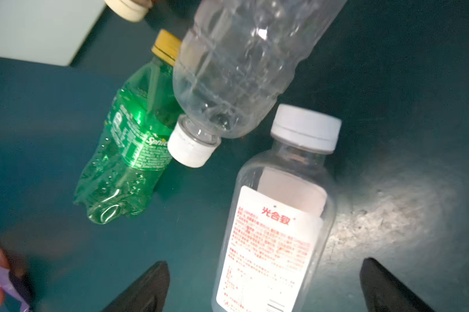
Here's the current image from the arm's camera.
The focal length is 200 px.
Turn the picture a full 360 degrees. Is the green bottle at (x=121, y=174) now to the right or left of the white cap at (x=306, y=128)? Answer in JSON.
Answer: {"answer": "left"}
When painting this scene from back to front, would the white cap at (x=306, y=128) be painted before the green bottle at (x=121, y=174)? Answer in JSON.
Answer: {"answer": "no"}
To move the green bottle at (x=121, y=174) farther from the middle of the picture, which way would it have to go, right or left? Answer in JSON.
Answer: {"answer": "left"}
